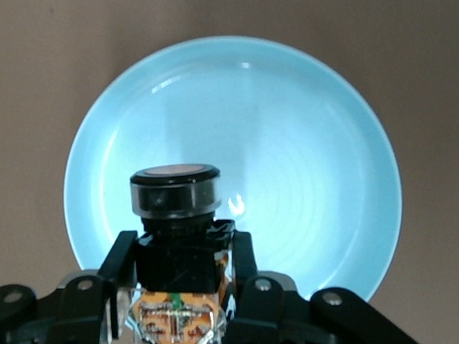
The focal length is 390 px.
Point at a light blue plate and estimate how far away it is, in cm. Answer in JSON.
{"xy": [250, 107], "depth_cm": 22.0}
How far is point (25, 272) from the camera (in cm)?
25.0
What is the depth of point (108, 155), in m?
0.227
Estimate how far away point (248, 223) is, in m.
0.227
